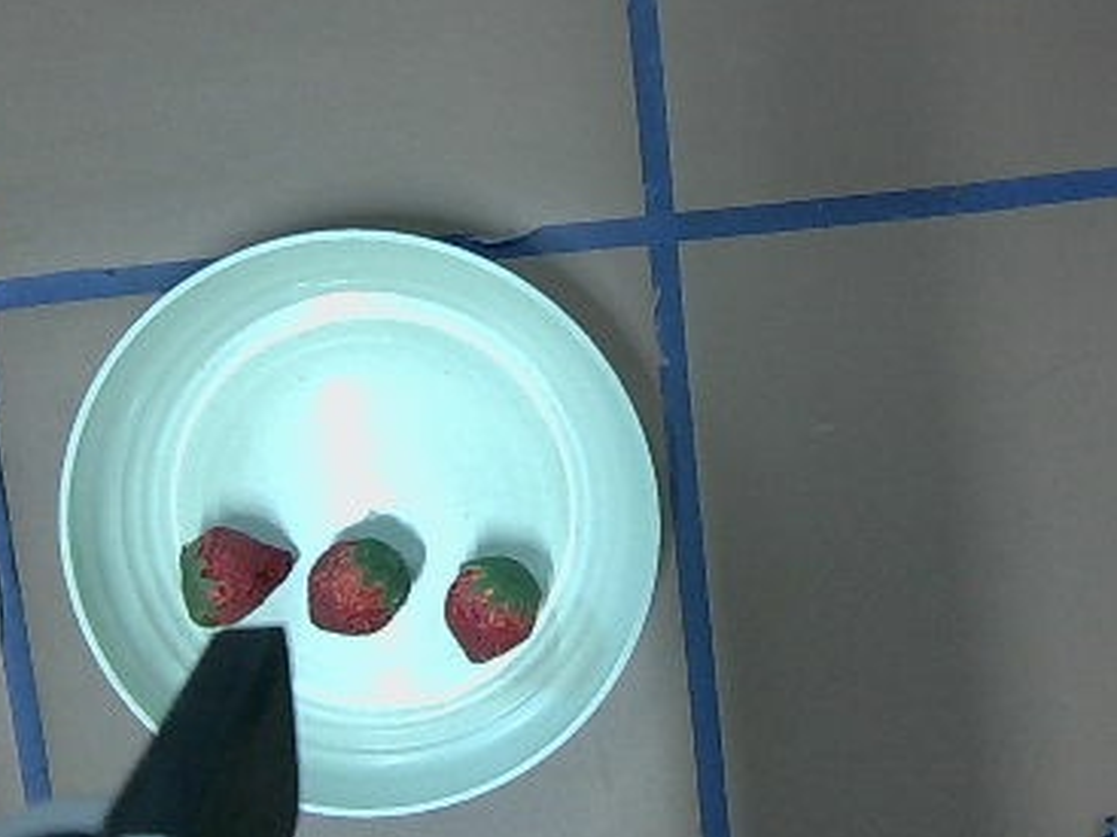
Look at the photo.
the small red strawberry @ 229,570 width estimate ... 3.1 cm
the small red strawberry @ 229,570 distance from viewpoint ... 46.4 cm
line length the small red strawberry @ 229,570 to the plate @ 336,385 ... 6.9 cm
